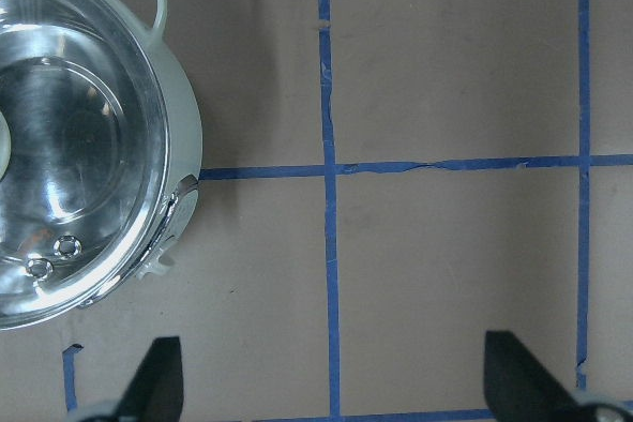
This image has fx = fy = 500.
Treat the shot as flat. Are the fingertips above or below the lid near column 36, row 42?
below

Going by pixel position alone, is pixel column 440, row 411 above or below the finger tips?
below

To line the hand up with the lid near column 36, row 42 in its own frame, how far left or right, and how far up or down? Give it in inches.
left 8.4in / up 5.0in

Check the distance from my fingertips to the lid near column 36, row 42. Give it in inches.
roughly 13.8in

